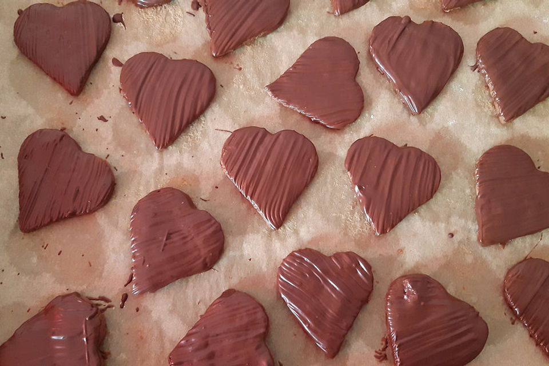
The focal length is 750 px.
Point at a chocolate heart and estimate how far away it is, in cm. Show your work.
Pixel: (325, 293)
Edges: (311, 249), (337, 353)
Span in pixels = √((337 - 311)² + (353 - 249)²) = 107 px
Actual span ≈ 5.4 cm
Depth = focal length × actual span / span in pixels = 750 × 5.4 / 107 = 37.9 cm
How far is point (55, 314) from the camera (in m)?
0.371
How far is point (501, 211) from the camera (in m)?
0.394
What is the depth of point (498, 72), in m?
0.414
